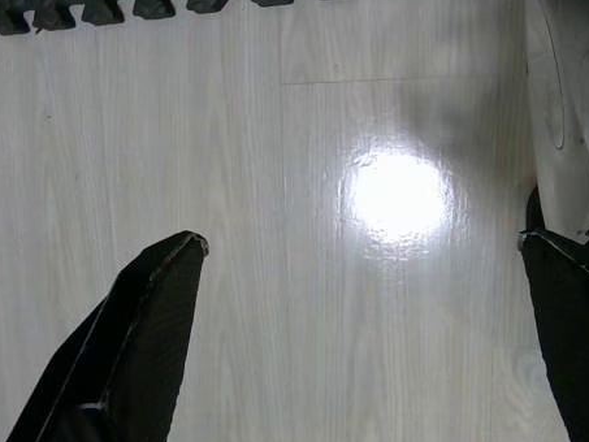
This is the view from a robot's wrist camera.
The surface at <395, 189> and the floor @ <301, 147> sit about 9.8 cm from each other.
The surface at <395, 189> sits 48.6 cm from the camera.
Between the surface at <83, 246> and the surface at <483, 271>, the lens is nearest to the surface at <483, 271>.
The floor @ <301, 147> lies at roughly 50.3 cm from the camera.
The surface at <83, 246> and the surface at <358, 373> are 32.7 cm apart.
